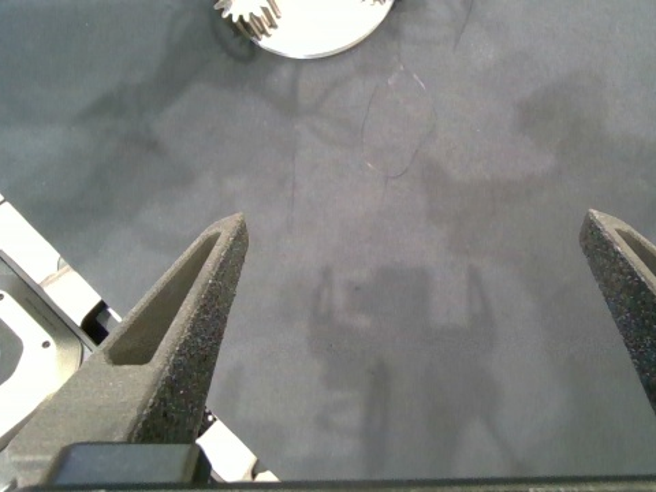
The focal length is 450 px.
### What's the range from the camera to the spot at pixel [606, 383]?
about 11.2 inches

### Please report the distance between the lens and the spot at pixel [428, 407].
about 12.0 inches

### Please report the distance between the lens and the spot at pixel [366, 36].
about 12.7 inches

